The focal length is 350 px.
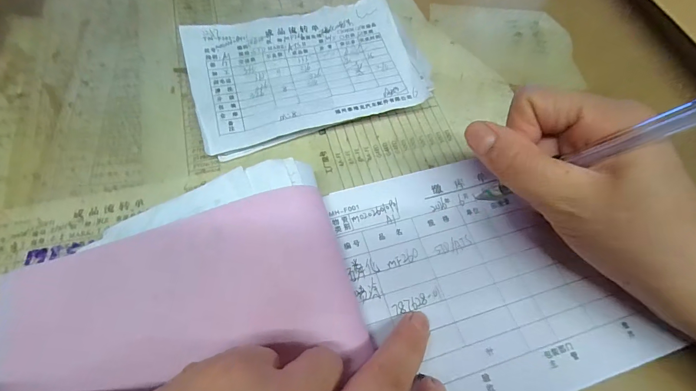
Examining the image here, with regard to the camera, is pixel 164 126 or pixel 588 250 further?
pixel 164 126

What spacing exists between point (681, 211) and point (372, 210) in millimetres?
133

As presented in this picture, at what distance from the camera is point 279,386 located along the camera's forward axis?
109mm

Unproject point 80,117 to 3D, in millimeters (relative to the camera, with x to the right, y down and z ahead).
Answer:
(-178, -52, 224)

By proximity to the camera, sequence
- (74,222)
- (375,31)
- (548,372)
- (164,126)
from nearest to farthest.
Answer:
(548,372) < (74,222) < (164,126) < (375,31)

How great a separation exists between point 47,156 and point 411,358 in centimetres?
24.4

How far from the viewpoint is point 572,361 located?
0.555ft

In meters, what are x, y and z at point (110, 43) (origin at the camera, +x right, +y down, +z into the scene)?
(-0.174, -0.111, 0.248)

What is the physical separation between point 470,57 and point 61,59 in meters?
0.302

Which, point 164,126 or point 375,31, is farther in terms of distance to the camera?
point 375,31

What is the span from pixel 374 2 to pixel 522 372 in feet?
0.848

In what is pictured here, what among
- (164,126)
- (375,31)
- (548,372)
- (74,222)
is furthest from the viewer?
(375,31)

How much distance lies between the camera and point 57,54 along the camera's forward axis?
0.806 feet

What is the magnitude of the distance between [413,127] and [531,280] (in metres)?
0.116

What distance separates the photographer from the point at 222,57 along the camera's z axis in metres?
0.234

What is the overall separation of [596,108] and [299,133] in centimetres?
15.3

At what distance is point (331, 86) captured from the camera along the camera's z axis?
0.231 m

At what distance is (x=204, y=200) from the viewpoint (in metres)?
0.175

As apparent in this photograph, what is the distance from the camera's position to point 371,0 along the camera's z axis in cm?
26.7

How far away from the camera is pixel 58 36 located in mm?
252

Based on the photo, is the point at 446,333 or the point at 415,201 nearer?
the point at 446,333

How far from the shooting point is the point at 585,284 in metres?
0.188

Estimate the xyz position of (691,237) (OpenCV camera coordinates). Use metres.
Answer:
(0.134, 0.016, 0.139)
